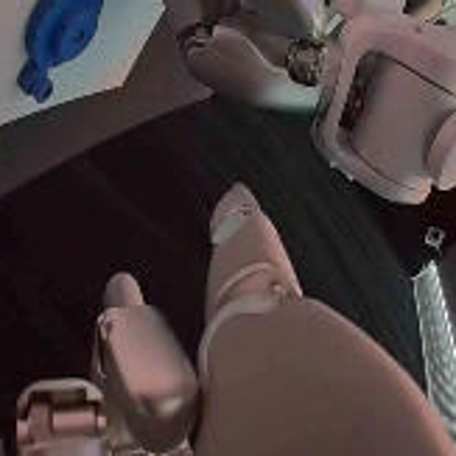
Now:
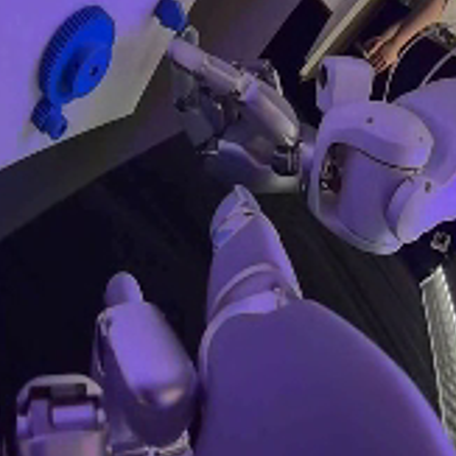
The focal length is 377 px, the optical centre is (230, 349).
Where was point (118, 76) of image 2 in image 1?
[106, 45]
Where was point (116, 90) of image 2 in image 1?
[104, 59]
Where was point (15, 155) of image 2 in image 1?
[1, 117]
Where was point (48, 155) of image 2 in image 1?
[35, 120]
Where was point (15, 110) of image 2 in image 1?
[1, 71]
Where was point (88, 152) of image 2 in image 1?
[76, 121]
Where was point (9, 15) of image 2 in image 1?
out of view
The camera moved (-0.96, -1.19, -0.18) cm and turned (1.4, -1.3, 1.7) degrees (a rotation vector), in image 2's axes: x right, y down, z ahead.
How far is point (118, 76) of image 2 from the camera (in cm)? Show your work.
Match in image 1: (106, 45)
Lens distortion: too large to triangulate
Depth by eye ≈ 29.6 cm
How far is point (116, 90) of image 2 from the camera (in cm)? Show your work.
Match in image 1: (104, 59)
Lens distortion: too large to triangulate
Depth by eye ≈ 31.3 cm
